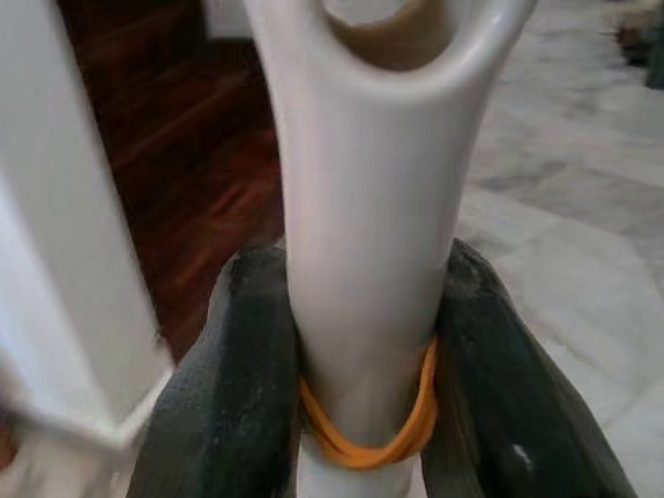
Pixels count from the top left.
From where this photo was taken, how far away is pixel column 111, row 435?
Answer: 34.6 in.
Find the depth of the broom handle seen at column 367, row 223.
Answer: 2.4 in.
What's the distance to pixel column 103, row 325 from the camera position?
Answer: 31.5 in.
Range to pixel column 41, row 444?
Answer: 38.5 in.
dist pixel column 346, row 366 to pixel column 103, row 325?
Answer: 31.8 in.
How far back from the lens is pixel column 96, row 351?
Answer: 31.4 in.
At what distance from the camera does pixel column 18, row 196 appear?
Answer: 24.9 in.
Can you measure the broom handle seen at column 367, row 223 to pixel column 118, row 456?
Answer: 38.7 in.
